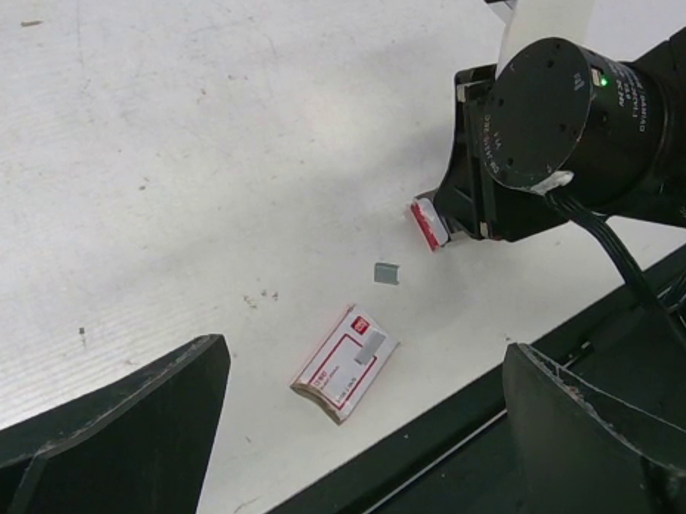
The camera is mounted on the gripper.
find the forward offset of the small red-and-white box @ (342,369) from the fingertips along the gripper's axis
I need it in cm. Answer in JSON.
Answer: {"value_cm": 10.9}
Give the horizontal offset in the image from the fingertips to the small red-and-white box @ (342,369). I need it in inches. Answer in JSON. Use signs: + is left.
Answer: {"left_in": 0.9}
